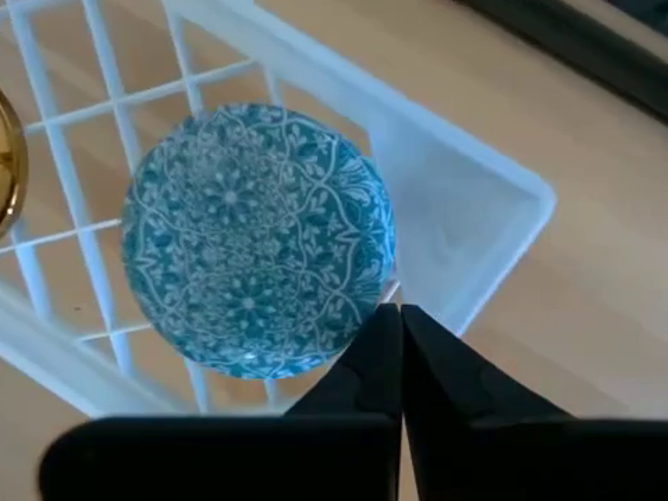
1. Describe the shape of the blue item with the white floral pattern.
It is round, like a disc.
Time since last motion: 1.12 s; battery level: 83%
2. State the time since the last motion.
1.12 s
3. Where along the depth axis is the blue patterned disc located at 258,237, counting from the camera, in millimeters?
102 millimetres.
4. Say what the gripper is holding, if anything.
The gripper doesn't appear to be holding anything, though its black fingers are near the edge of the blue patterned disc.
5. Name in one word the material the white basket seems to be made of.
Plastic
